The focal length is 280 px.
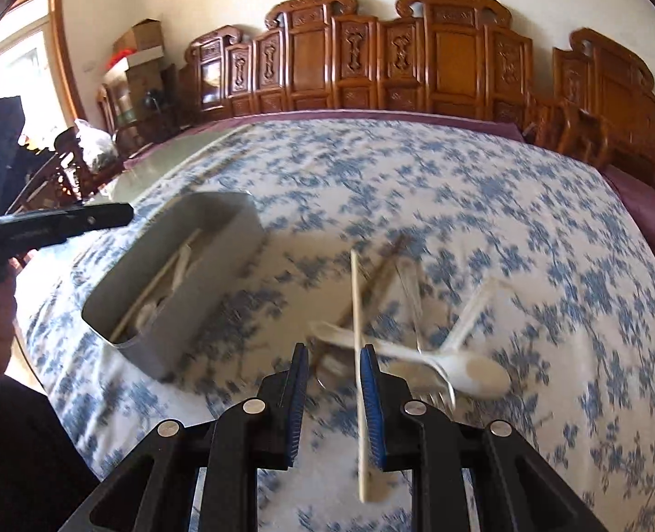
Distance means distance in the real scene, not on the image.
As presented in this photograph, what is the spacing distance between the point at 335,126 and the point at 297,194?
339 mm

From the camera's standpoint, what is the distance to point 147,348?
17.7 centimetres

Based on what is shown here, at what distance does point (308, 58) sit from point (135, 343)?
58.92 inches

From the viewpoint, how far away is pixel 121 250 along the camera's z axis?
0.367 m

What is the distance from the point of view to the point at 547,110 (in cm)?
60.5

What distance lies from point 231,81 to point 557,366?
189.2cm

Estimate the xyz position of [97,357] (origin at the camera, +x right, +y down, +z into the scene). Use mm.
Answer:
(-253, 94, 222)

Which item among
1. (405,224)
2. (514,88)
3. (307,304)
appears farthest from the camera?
(514,88)

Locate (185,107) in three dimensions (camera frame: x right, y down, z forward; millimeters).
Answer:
(-1015, -1151, 1610)

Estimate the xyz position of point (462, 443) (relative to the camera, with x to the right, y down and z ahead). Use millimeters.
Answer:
(37, 48, 60)

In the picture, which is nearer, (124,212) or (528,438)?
(528,438)

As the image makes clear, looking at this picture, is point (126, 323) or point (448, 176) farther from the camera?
point (448, 176)

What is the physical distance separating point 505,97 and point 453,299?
3.917ft

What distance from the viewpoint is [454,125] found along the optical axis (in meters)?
0.923

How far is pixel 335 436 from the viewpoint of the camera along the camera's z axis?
0.524 ft

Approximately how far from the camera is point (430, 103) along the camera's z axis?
3.447ft

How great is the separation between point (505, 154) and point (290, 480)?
0.608 meters

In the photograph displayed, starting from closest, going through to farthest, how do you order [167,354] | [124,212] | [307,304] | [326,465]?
[326,465] → [124,212] → [167,354] → [307,304]

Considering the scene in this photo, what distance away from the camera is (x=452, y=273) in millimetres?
249

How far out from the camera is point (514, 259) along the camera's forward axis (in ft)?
0.825

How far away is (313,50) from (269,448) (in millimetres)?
1562

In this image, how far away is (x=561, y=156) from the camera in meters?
0.463

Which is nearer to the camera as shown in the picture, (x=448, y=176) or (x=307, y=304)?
(x=307, y=304)
